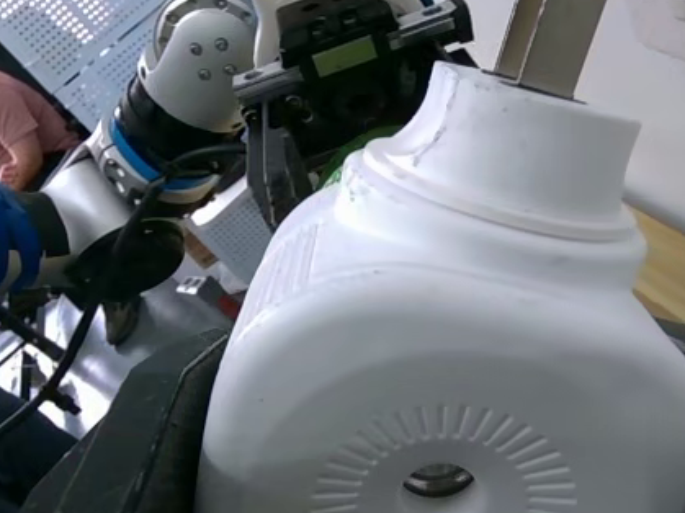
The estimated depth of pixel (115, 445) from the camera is 67 millimeters.
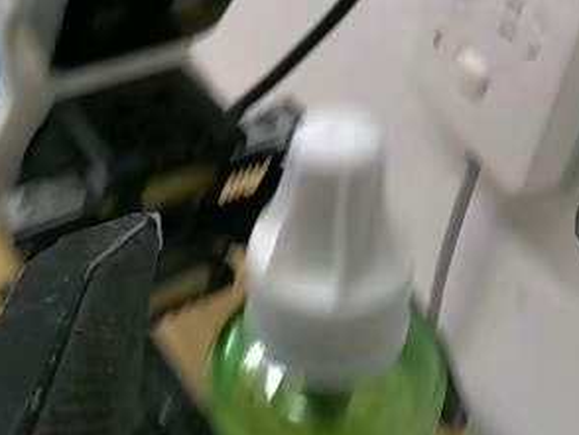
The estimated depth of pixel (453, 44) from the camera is 304 millimeters.
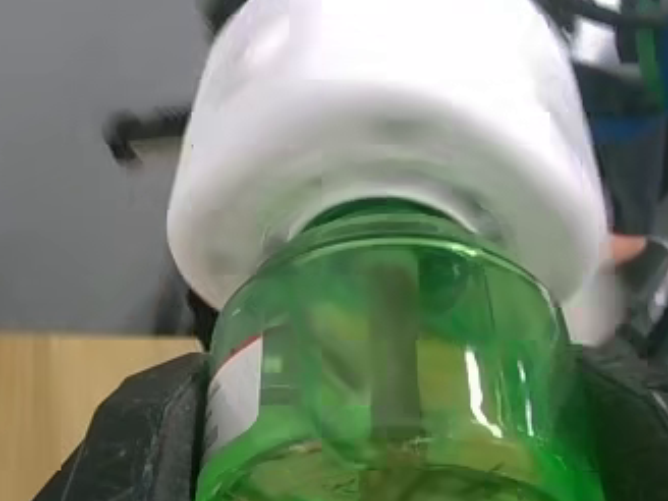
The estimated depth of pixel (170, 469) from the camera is 72 millimeters.
